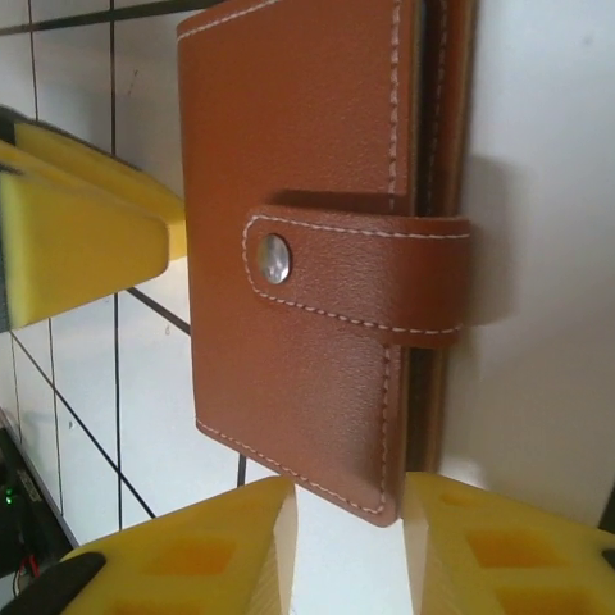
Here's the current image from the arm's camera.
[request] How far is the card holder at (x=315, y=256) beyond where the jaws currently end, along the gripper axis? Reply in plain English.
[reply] Ignoring sideways offset, the card holder at (x=315, y=256) is ahead of the fingertips along the gripper's pointing direction by 2.1 centimetres.
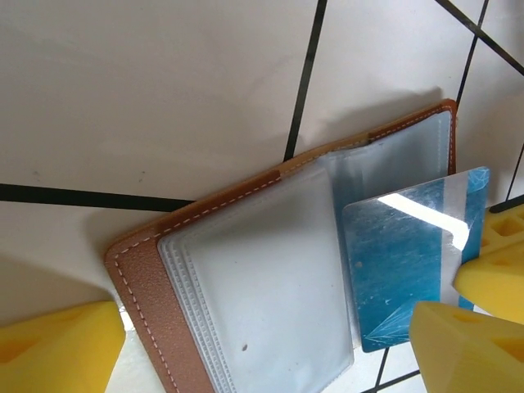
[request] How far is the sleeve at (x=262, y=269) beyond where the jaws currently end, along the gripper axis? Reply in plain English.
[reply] Ignoring sideways offset, the sleeve at (x=262, y=269) is ahead of the fingertips along the gripper's pointing direction by 1.8 centimetres.
